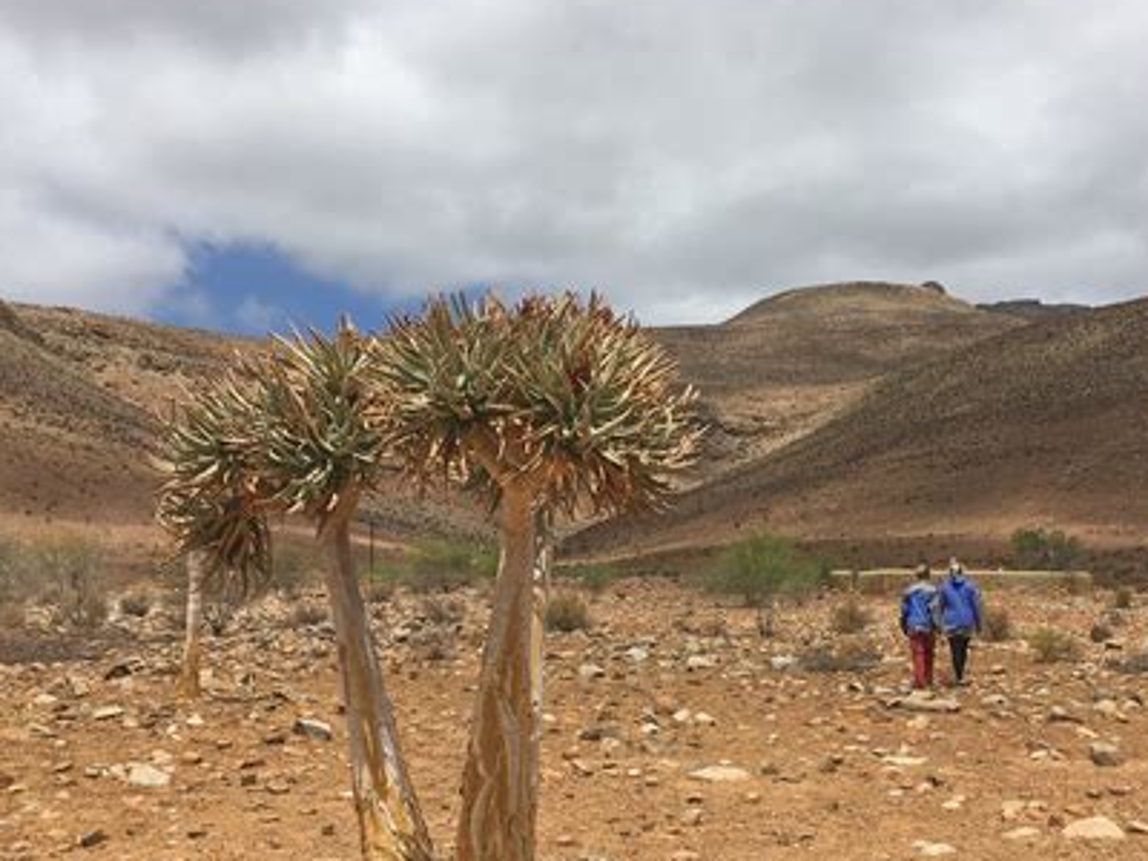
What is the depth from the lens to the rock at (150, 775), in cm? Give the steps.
Opposite edges: (125, 773), (171, 777)
Physical span parallel to the image plane ≈ 35.9 cm
Span in pixels = √((171 − 125)² + (777 − 773)²) = 46 px
Focal length ≈ 1360 px
Distance = focal length × physical span ÷ span in pixels = 1360 × 35.9 ÷ 46 = 1061.4 cm
